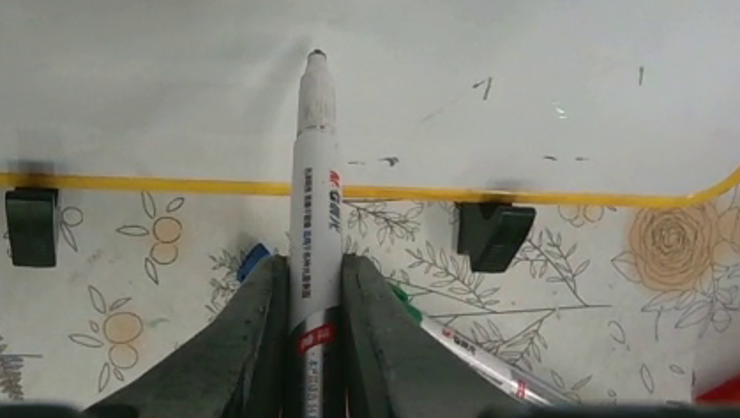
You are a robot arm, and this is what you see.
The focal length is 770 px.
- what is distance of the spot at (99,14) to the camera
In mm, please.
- around 178 mm
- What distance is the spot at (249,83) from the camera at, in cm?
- around 20.4 cm
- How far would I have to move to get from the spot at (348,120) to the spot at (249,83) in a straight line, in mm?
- around 32 mm
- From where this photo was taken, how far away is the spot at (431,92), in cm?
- around 21.6 cm
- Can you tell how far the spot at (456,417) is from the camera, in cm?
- around 7.6 cm
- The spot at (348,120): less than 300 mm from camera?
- yep
